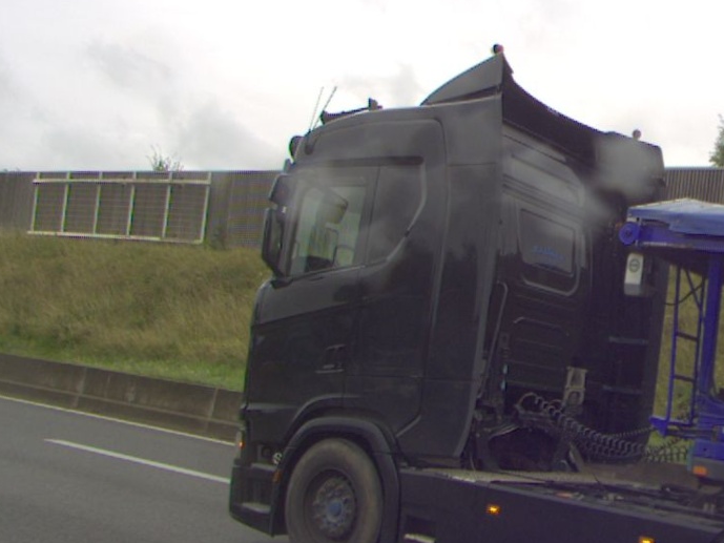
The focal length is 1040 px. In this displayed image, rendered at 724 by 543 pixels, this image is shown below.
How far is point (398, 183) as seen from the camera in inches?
321

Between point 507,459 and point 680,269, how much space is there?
265 centimetres

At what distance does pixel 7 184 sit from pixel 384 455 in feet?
137

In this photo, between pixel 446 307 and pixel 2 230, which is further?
pixel 2 230

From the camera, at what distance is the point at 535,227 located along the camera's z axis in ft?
23.3

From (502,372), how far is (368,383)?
1296 mm

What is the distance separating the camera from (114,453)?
1574 cm

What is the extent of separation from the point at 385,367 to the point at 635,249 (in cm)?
213

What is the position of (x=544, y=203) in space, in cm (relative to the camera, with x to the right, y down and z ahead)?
(122, -46, 700)

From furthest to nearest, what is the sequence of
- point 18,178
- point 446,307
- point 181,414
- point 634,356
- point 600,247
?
point 18,178 → point 181,414 → point 634,356 → point 446,307 → point 600,247

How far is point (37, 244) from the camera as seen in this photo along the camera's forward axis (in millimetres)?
41132

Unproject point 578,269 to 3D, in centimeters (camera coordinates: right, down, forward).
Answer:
(142, -4, 684)

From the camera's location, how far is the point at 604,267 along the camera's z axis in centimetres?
688

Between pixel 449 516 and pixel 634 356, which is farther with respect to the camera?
pixel 634 356

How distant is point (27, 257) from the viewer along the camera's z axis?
40.3 meters

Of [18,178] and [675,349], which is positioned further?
[18,178]

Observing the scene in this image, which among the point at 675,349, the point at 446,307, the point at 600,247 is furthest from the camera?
the point at 675,349

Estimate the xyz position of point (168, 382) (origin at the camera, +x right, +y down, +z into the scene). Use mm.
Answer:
(-3866, 2284, 23120)

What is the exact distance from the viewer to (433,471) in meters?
7.34

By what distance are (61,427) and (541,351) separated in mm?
14008

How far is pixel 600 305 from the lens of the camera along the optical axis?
24.4ft

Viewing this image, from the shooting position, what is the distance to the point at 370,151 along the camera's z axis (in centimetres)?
873

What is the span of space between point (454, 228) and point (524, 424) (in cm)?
156
